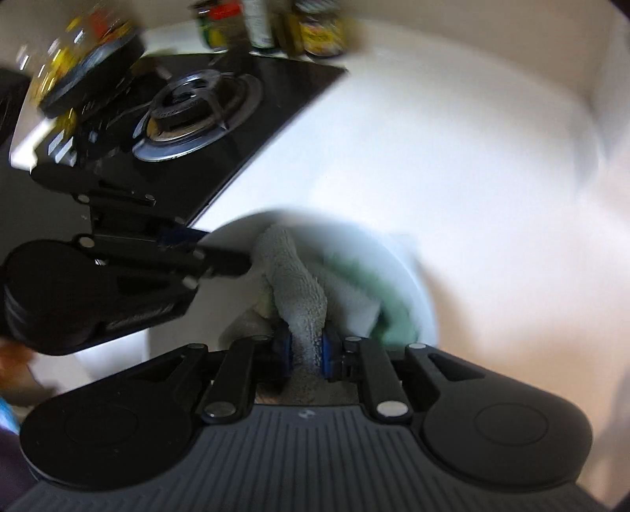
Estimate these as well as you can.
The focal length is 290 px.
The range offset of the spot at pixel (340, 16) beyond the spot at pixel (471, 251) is 10.3 cm.
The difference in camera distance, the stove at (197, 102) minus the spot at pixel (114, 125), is -10.0 cm.
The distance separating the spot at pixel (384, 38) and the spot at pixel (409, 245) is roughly 35.4 cm.
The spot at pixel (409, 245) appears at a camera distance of 23.2 cm.
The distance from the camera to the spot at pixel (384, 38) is 35.1 cm.
